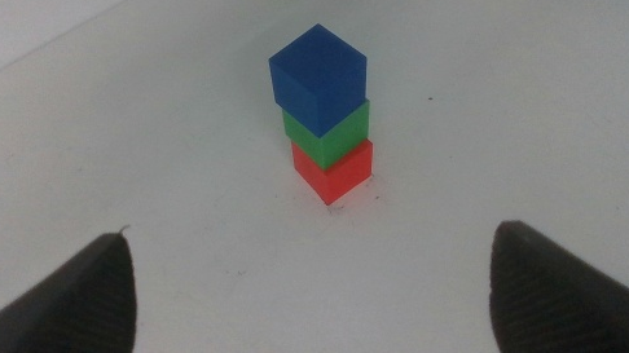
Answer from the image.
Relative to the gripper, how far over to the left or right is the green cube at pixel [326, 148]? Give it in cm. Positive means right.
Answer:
+2.2
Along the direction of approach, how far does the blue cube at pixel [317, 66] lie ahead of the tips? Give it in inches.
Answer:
11.4
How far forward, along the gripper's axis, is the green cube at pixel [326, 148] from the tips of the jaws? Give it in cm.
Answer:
30.9
